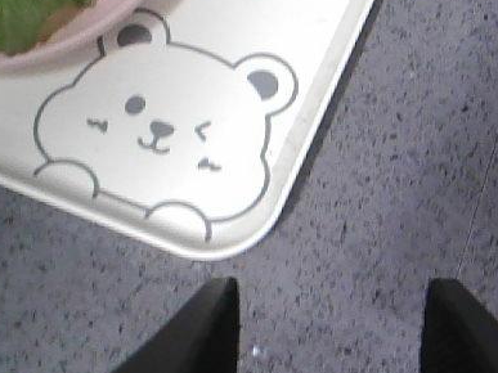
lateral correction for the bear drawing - left
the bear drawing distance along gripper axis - 18.5 cm
